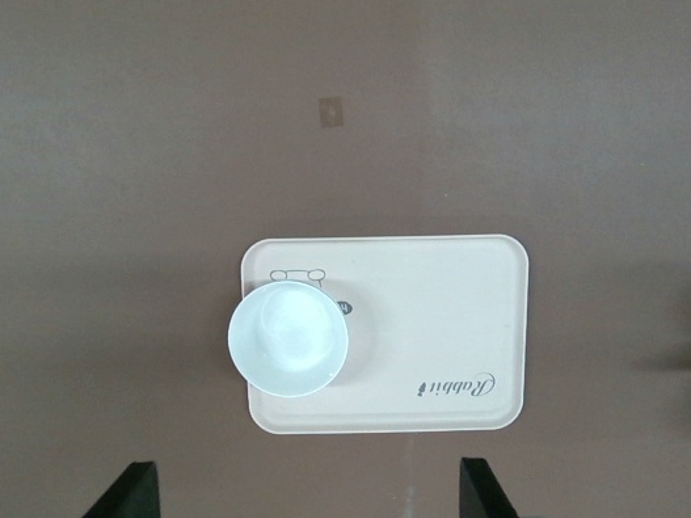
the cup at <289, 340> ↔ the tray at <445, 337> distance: 17.1 cm
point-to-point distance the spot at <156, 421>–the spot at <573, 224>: 51.1 cm
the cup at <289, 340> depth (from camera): 54.4 cm
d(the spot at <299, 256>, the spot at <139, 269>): 17.5 cm
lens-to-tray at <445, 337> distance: 55.8 cm
